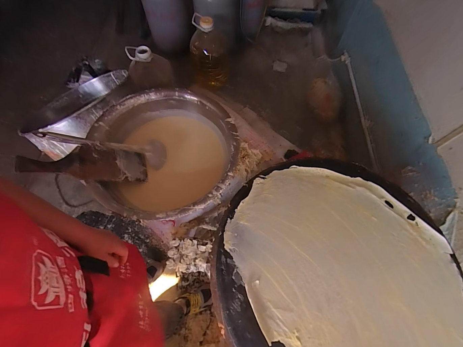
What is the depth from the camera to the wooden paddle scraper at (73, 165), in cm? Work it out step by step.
Edge pixels: (15, 157), (146, 167)
True size parallel to the image plane ≈ 38.5 cm
Size in the image = √((146 − 15)² + (167 − 157)²) = 131 px
Focal length ≈ 220 px
Depth = focal length × true size ÷ size in the image = 220 × 38.5 ÷ 131 = 64.7 cm
